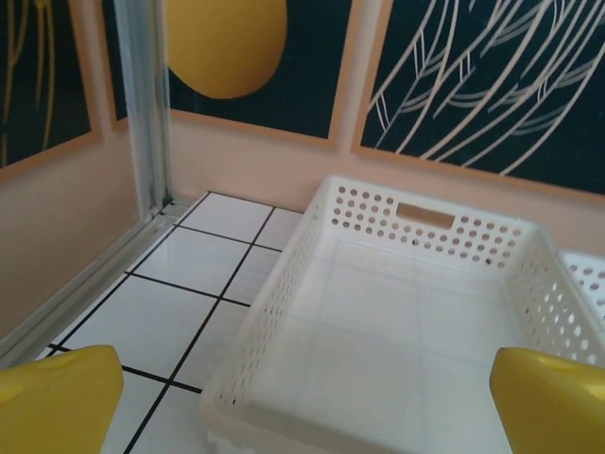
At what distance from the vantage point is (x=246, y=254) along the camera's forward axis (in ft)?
1.438

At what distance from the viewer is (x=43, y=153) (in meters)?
0.357

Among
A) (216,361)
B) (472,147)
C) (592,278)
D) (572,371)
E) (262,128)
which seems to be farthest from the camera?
(262,128)

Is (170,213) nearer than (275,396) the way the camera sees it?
No

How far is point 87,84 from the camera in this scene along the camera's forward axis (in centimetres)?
39.2

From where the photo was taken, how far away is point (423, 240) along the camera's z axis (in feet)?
1.501

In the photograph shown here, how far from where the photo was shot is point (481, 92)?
16.28 inches

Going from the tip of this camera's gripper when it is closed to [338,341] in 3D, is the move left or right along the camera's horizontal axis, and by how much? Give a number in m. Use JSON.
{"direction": "right", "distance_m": 0.034}

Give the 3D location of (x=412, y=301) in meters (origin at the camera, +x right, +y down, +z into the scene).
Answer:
(0.121, 0.078, 0.403)

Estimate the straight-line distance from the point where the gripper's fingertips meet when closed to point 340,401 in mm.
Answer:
226

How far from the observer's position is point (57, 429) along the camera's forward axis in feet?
0.234

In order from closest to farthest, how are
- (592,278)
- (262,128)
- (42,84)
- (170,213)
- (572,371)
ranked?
1. (572,371)
2. (42,84)
3. (592,278)
4. (262,128)
5. (170,213)

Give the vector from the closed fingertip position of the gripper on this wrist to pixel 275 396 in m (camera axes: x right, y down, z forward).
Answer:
(-0.021, 0.095, 0.195)

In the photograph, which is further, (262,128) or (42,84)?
(262,128)

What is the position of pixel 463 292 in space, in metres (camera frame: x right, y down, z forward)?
(0.186, 0.072, 0.424)

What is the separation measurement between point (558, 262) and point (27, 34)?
0.525m

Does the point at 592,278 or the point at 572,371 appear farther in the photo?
the point at 592,278

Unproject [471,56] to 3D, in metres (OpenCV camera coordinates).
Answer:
(0.183, -0.186, 0.398)

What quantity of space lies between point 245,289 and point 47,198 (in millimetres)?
218

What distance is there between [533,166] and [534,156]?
13 millimetres

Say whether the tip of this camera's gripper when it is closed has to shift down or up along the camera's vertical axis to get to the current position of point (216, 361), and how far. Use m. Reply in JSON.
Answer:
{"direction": "down", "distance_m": 0.076}

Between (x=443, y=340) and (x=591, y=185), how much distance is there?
272 millimetres

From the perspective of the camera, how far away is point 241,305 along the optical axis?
36.9 centimetres

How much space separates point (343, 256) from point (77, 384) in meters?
0.389

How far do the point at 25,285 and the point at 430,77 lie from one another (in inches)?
18.63

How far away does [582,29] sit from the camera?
0.367 m

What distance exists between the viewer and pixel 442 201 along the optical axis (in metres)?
0.437
